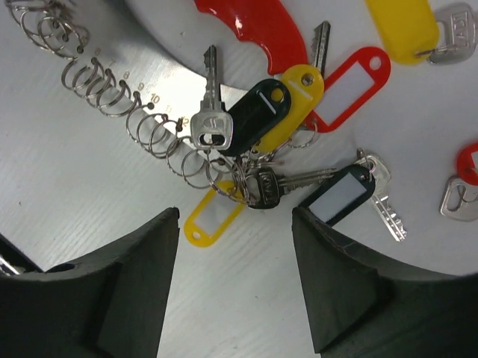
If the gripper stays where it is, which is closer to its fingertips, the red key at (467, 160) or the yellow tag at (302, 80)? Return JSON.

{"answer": "yellow tag"}

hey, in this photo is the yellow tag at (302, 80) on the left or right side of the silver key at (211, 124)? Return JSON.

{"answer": "right"}

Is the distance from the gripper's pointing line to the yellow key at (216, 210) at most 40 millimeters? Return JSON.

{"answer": true}

